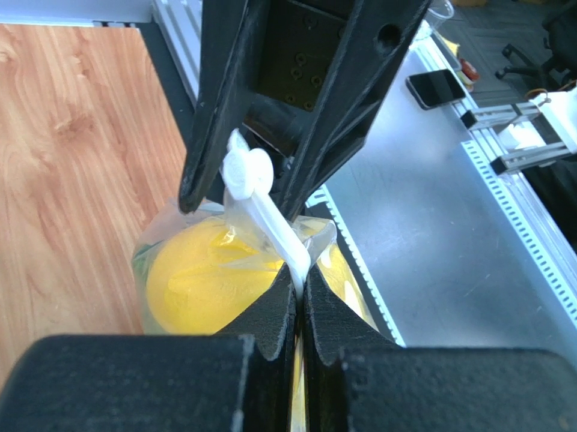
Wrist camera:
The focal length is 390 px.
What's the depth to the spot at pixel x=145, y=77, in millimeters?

516 millimeters

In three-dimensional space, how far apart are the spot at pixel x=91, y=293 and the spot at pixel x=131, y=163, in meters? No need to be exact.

0.16 meters

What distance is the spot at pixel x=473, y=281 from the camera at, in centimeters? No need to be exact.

57 centimeters

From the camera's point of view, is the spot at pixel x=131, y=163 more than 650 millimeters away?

no

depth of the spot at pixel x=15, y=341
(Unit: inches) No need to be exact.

13 inches

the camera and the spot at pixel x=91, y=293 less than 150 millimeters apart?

no

